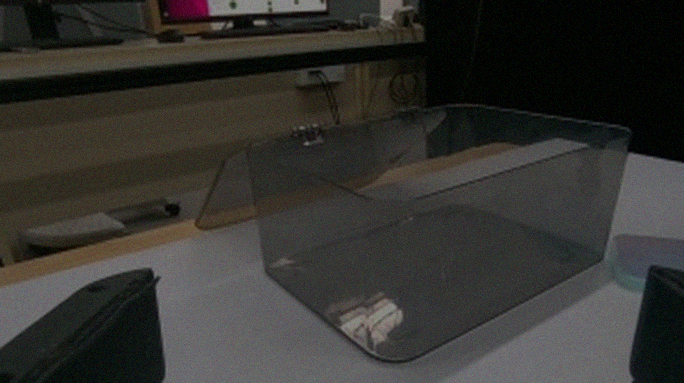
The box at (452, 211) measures 256 mm across.
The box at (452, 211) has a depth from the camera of 250 mm.
